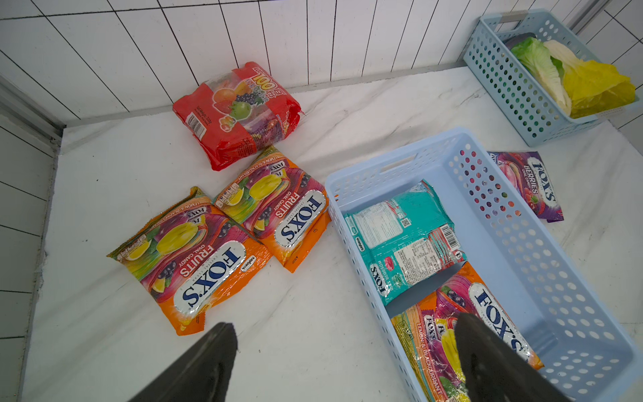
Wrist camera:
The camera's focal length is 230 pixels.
> in camera coordinates (x right, y down, z forward), what is the position of the marble? use centimetres.
-2.2, 18.3, 29.0
